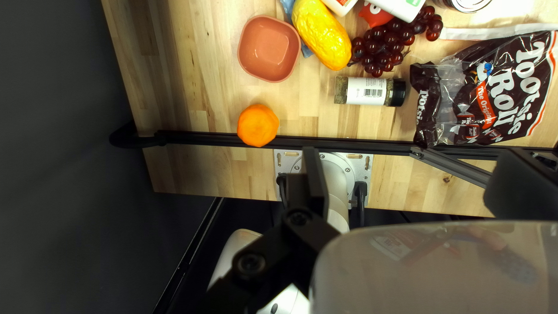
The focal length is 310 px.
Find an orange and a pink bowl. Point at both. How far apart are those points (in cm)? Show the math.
Orange: at (258, 125), depth: about 52.0 cm
Pink bowl: at (269, 48), depth: about 49.6 cm
Difference in the image plane: about 12.2 cm
Depth difference = 52.0 - 49.6 = 2.4 cm
Straight-line distance = sqrt(difference in the image plane^2 + depth difference^2) = sqrt(12.2^2 + 2.4^2) = 12.4 cm
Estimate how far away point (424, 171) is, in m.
0.574
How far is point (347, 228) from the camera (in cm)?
43.4
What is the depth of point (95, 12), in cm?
54.4
